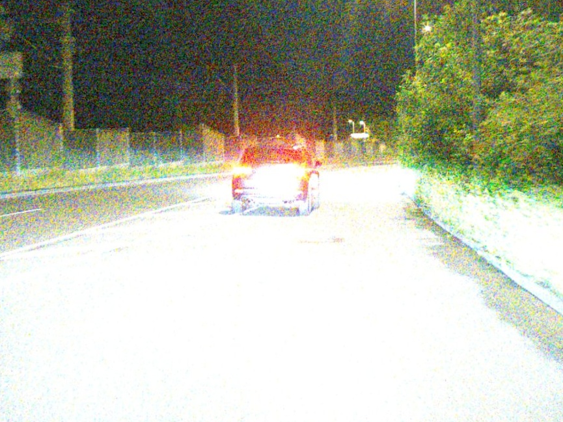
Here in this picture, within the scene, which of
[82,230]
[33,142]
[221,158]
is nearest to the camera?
[82,230]

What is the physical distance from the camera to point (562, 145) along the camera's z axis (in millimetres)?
14623

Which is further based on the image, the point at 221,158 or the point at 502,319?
the point at 221,158

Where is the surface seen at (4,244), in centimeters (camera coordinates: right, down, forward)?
(-442, 51, 1690)

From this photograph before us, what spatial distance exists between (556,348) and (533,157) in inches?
313

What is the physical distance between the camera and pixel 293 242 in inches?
689

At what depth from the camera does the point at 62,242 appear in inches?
677

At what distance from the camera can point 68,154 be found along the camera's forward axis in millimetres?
39885

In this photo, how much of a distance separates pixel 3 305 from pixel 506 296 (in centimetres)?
525

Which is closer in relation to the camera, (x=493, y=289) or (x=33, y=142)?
(x=493, y=289)

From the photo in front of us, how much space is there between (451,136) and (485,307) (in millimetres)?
14494

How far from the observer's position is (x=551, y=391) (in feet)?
22.9

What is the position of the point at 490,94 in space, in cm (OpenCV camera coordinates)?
(420, -223, 2095)

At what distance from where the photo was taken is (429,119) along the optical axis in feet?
92.5

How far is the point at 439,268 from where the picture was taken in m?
13.9

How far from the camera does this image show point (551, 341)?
29.2 feet

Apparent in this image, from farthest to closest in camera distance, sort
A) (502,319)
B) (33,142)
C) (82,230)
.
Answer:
1. (33,142)
2. (82,230)
3. (502,319)

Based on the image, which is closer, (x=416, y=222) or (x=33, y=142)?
(x=416, y=222)

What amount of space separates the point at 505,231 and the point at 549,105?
291 centimetres

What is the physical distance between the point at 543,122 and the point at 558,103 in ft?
2.29

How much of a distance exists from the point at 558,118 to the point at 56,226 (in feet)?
34.4

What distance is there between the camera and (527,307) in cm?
1059

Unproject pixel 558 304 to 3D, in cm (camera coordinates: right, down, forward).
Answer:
(277, 89, 1058)
